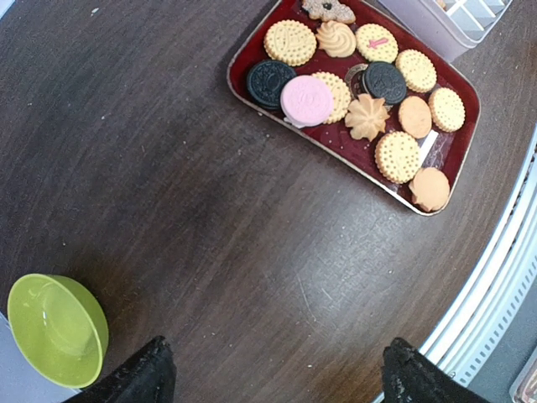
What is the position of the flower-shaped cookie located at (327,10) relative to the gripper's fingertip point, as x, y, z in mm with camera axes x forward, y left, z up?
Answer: (137, -51, 252)
